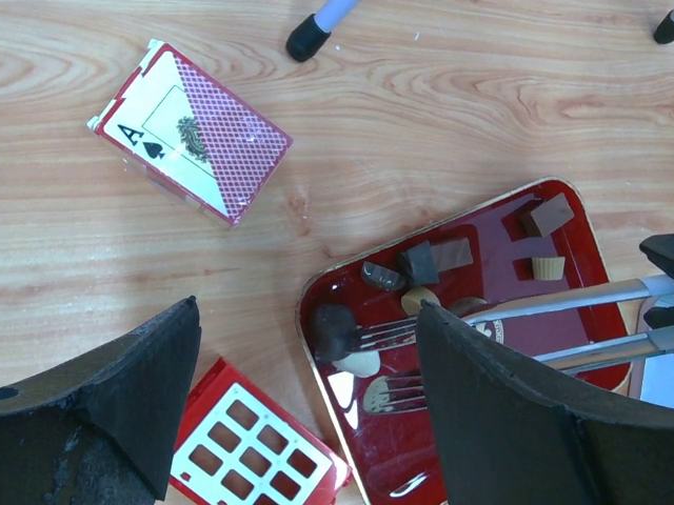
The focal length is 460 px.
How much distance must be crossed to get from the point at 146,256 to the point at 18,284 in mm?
67

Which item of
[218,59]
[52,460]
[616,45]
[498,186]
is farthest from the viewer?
[616,45]

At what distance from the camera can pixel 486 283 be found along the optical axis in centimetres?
33.2

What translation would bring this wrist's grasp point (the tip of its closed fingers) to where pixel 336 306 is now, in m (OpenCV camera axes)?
(0.009, 0.014, 0.128)

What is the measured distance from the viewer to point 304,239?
0.29m

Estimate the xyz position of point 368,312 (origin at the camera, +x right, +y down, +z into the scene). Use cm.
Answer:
(2.0, 3.9, 29.8)

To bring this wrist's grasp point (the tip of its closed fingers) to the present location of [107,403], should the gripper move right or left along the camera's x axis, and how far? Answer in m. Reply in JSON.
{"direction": "left", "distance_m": 0.031}

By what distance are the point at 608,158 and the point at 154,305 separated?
0.37 meters

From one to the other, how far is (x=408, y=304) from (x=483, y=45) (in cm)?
20.9

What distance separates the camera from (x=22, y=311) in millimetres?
230

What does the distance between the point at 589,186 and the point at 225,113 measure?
0.974 feet

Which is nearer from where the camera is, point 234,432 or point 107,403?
point 107,403

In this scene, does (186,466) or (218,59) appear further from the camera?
(218,59)

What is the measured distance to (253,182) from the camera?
0.26 m

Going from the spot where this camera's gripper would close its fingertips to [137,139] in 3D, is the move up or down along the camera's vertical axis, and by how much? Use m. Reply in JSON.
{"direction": "up", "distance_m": 0.079}

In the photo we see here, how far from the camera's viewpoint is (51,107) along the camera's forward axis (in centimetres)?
24.2

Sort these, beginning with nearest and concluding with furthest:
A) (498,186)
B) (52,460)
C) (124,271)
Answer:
(52,460), (124,271), (498,186)

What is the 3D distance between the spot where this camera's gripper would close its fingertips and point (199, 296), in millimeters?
135

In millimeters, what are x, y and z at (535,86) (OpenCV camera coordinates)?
(157, -131, 369)

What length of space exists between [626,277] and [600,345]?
0.19 metres

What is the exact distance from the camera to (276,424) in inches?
9.52

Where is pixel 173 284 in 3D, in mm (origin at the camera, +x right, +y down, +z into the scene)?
(-95, 19, 259)

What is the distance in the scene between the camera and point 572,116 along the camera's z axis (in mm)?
380

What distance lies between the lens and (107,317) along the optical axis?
0.24 metres

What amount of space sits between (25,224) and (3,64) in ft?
0.29

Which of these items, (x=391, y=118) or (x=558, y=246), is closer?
(x=391, y=118)

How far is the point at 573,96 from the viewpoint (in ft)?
1.25
